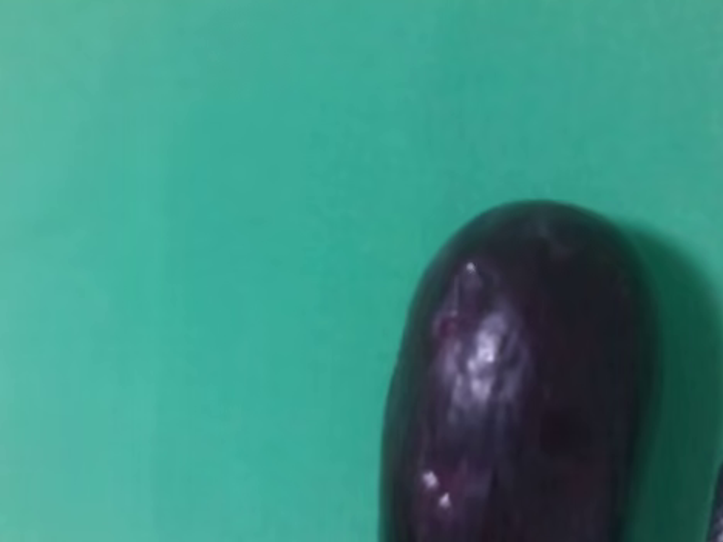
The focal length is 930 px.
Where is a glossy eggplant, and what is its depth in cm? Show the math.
Position in the image: (524, 382)
Edges: (385, 419), (636, 431)
Size in pixels = √((636 − 385)² + (431 − 419)²) = 251 px
Actual size ≈ 4.1 cm
Depth = focal length × actual size / size in pixels = 930 × 4.1 / 251 = 15.2 cm
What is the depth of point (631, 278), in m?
0.143
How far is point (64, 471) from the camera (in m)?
0.220
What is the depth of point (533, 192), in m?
0.186
